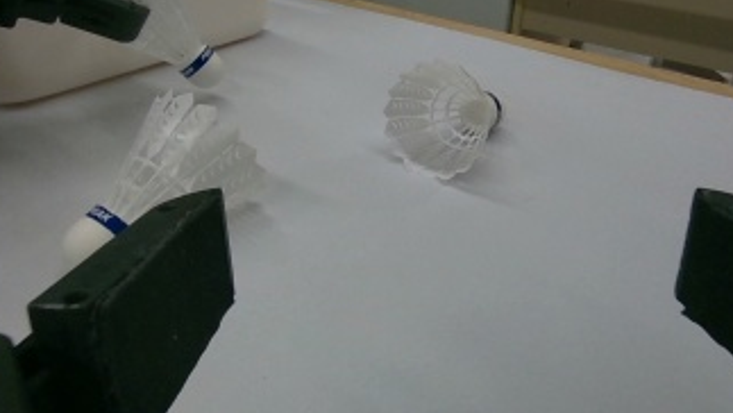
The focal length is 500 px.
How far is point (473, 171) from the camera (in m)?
0.276
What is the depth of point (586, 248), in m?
0.224
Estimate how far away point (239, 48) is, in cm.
43.7
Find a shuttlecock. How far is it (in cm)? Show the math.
Position in the image: (441, 114)
Edges: (397, 85), (480, 156)
Apparent span = √((480 - 397)² + (156 - 85)²) = 109 px
Physical span ≈ 6.0 cm
Depth = focal length · physical span / apparent span = 500 · 6.0 / 109 = 27.5 cm
